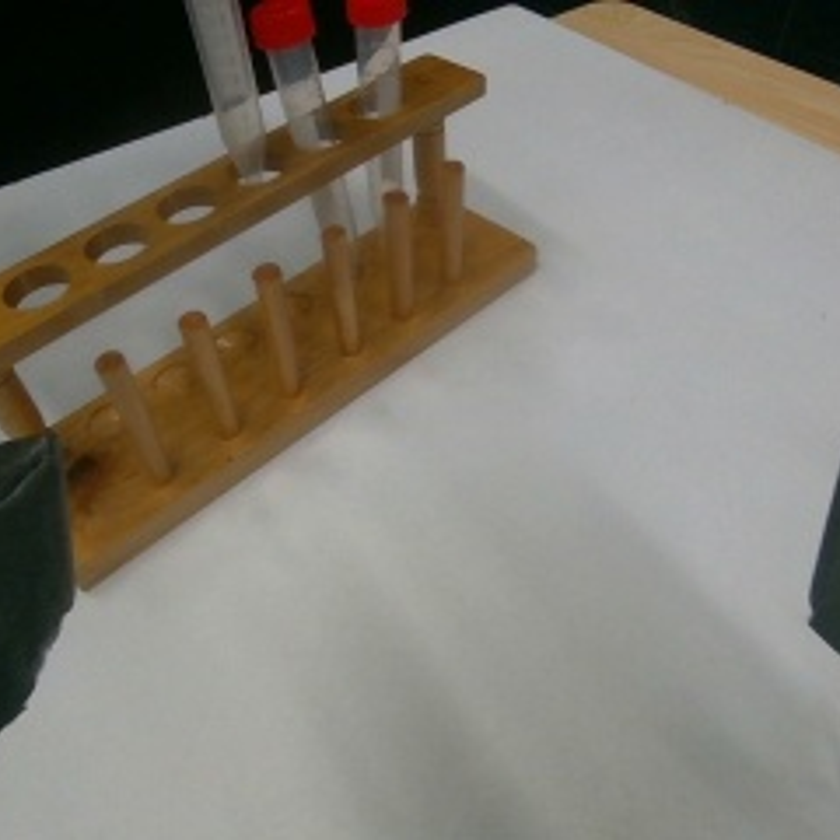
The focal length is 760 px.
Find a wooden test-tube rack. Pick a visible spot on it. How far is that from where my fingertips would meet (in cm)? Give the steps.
Where the fingertips would meet: pixel (423, 463), depth ≈ 11.2 cm
Wooden test-tube rack: pixel (190, 418), depth ≈ 29.7 cm
Forward = object depth − fingertip depth = 29.7 − 11.2 = 18.5 cm
Right of the fingertips ≈ -7.6 cm
Down from the fingertips ≈ -0.7 cm
Total distance = √(forward² + right² + down²) = √(18.5² + (-7.6)² + (-0.7)²) = 20.0 cm
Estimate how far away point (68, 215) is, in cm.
42.7
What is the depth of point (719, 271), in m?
0.343
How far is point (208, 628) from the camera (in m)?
0.253
